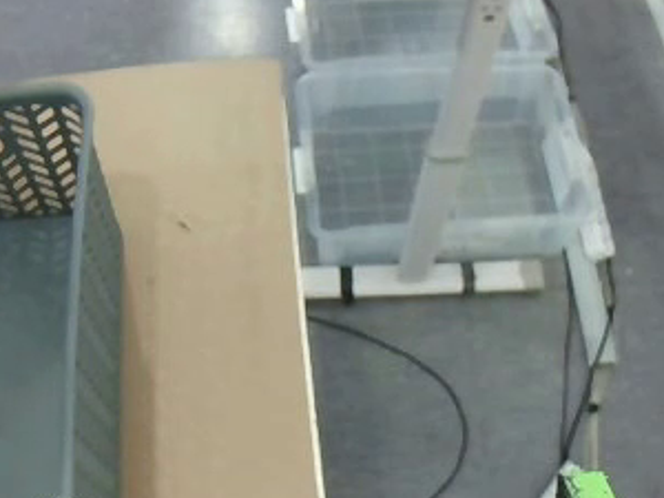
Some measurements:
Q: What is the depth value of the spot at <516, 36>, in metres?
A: 1.723
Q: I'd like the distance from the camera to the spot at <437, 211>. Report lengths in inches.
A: 48.3
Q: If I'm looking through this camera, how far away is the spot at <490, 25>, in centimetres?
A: 85.6
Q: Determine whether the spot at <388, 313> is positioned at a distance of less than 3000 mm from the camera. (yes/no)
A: Yes
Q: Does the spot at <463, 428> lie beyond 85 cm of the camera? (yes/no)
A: Yes
